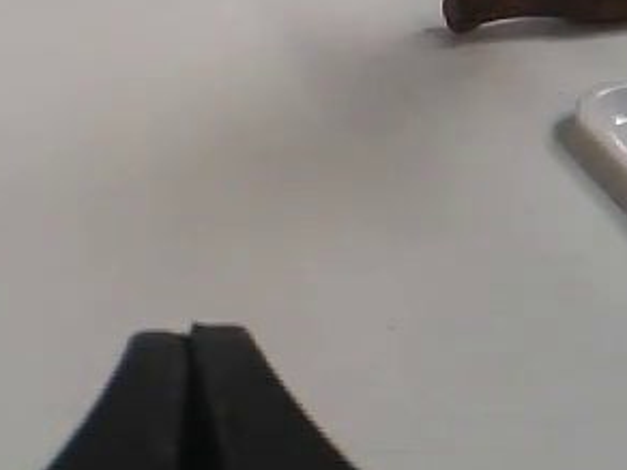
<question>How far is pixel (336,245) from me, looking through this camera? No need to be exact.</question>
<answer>405 millimeters</answer>
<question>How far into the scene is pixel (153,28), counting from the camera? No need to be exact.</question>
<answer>526 millimeters</answer>
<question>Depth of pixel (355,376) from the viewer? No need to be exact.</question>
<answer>362 millimeters</answer>
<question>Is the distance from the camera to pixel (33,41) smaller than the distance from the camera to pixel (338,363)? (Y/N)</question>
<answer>N</answer>
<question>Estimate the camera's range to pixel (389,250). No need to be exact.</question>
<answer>403 millimeters</answer>
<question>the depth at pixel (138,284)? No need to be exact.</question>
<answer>393 millimeters</answer>
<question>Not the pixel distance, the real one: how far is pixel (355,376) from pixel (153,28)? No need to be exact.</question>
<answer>243 millimeters</answer>
